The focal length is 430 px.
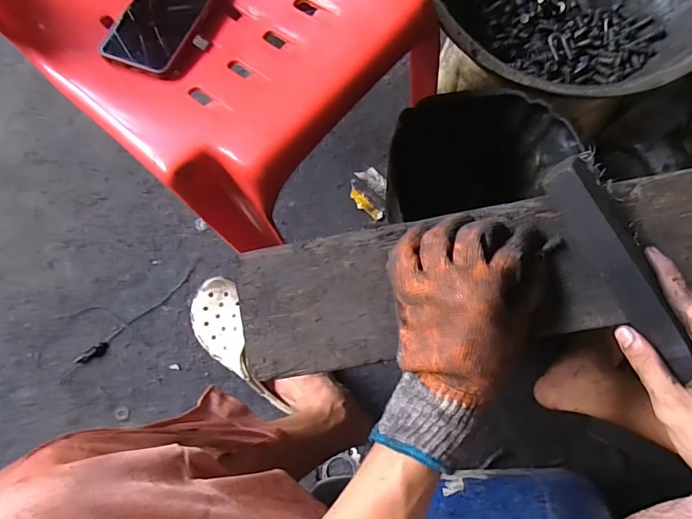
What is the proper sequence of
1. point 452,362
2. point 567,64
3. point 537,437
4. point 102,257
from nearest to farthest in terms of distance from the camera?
point 452,362 → point 567,64 → point 537,437 → point 102,257

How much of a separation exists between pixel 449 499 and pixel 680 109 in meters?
0.705

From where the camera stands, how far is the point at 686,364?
0.932 feet

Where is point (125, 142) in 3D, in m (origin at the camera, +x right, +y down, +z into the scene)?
(-0.209, -0.113, 0.437)

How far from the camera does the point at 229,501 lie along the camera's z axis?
34.1 cm

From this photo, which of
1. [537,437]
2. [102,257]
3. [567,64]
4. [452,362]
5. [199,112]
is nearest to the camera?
[452,362]

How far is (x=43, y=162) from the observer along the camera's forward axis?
0.889 metres

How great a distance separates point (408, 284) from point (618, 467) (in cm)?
59.9

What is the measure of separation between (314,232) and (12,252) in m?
0.553

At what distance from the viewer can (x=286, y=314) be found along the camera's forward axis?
39.0 centimetres

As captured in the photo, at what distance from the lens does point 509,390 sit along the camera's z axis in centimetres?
75.8

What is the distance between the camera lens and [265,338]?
0.392 metres

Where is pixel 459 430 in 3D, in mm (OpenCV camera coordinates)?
(83, 123, 304)

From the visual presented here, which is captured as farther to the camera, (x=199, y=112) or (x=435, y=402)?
(x=199, y=112)

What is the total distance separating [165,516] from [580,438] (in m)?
0.657

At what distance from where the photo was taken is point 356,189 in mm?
821

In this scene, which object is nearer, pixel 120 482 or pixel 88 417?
pixel 120 482

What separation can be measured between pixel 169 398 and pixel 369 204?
488 millimetres

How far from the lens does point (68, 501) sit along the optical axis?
28.9 centimetres

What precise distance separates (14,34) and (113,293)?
467mm

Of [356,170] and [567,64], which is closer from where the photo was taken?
[567,64]

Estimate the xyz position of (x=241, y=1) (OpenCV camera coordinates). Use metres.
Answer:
(-0.115, -0.291, 0.499)

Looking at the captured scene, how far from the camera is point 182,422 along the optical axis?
44.2 centimetres
